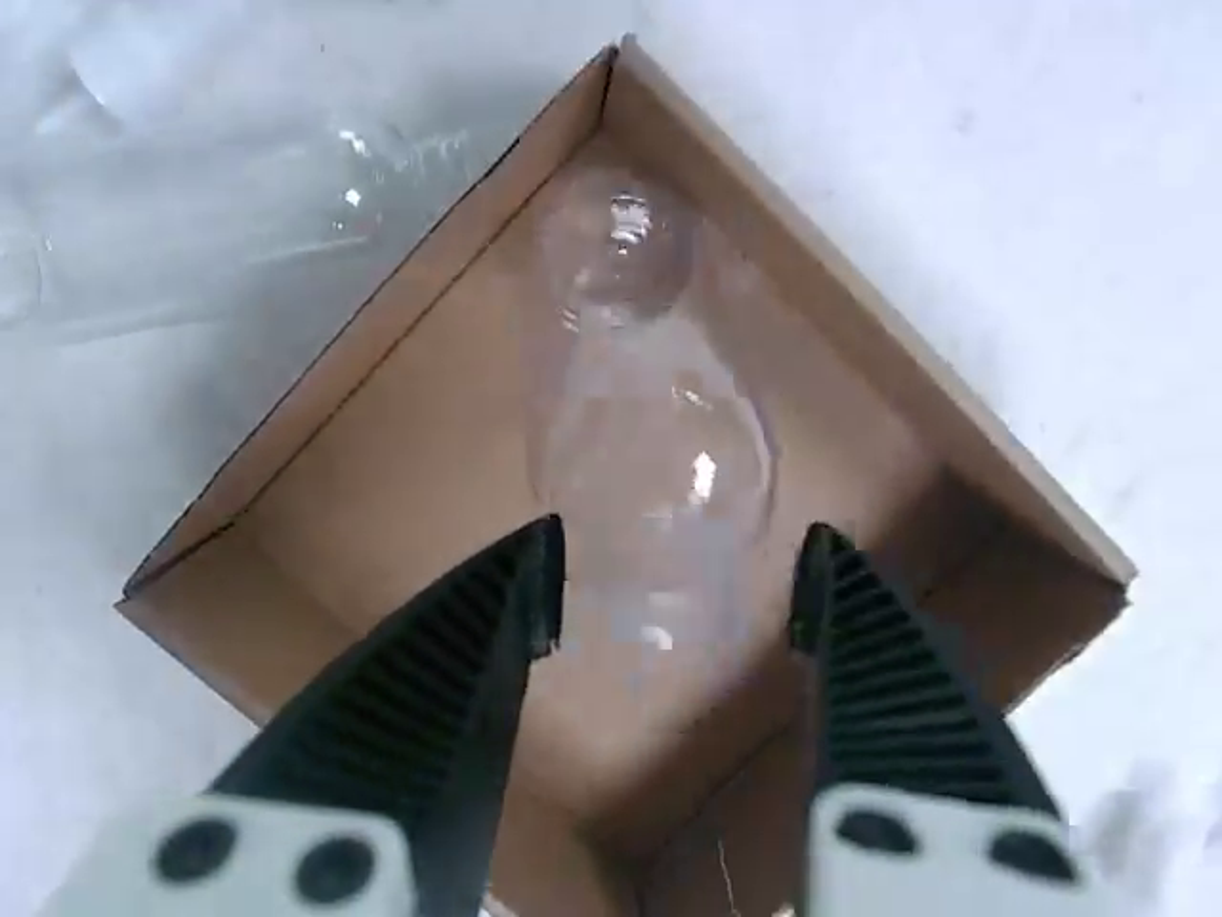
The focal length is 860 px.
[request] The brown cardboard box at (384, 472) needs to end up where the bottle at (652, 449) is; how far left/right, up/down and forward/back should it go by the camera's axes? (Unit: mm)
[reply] 70 millimetres to the right, 6 millimetres up and 2 millimetres forward
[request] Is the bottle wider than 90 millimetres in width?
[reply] No
